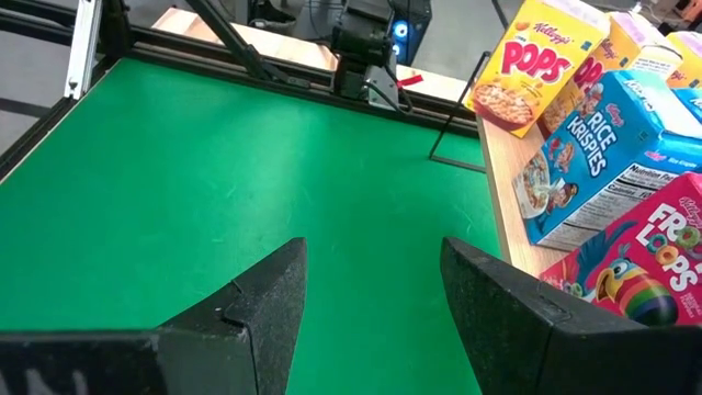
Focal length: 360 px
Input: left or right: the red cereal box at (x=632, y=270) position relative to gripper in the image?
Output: right
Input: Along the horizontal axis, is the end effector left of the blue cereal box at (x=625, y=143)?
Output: yep
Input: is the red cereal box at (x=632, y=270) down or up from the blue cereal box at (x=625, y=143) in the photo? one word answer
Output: down
